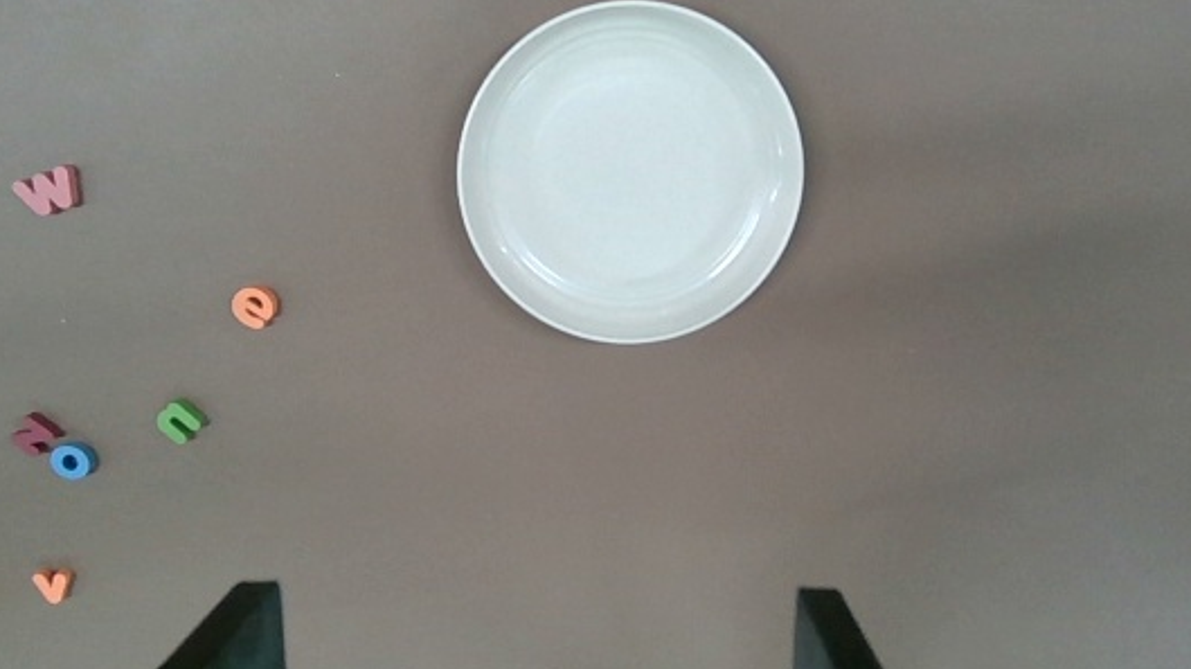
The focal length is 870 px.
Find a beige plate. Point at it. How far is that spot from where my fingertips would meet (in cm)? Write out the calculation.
Where the fingertips would meet: at (547, 607), depth ≈ 16.4 cm
Beige plate: at (629, 172), depth ≈ 51.7 cm
Forward = object depth - fingertip depth = 51.7 - 16.4 = 35.3 cm
Right of the fingertips ≈ 2.5 cm
Down from the fingertips ≈ -12.9 cm
Distance = √(forward² + right² + down²) = √(35.3² + 2.5² + (-12.9)²) = 37.7 cm
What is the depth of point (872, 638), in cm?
62.4
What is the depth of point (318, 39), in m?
0.50
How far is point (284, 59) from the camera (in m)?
0.50
